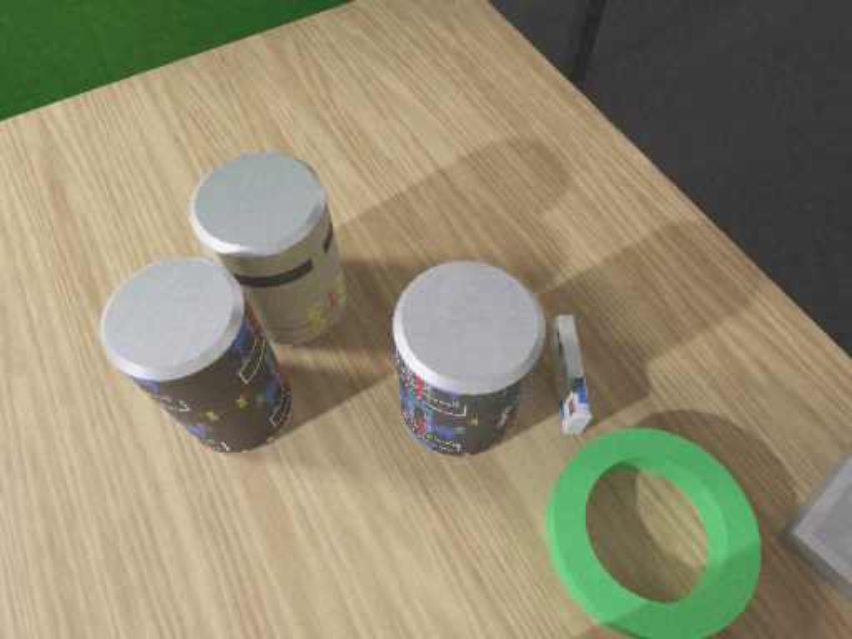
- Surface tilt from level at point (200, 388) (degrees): 90°
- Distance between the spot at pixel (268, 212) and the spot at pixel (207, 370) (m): 0.10 m
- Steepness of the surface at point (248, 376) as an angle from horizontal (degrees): 90°
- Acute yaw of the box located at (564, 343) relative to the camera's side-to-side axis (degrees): 88°
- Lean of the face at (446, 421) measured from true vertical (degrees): 0°
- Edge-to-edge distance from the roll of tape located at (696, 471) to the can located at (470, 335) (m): 0.04 m
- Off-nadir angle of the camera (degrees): 29°
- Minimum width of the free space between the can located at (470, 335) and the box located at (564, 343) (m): 0.03 m
